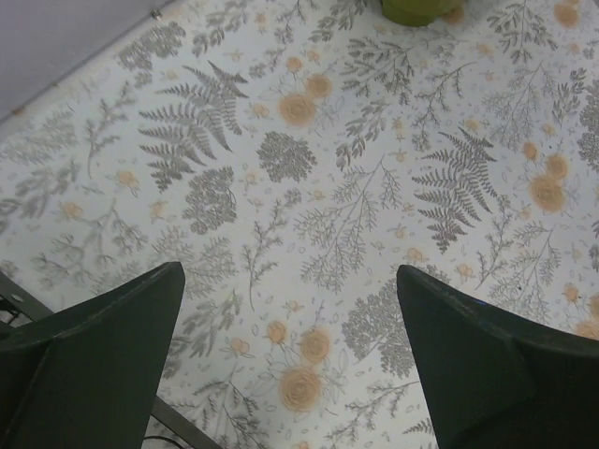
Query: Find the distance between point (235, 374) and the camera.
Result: 33.3 centimeters, roughly.
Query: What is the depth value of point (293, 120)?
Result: The depth is 40.3 centimeters.
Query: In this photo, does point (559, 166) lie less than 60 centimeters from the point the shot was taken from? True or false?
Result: True
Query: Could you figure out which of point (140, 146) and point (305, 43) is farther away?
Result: Farther: point (305, 43)
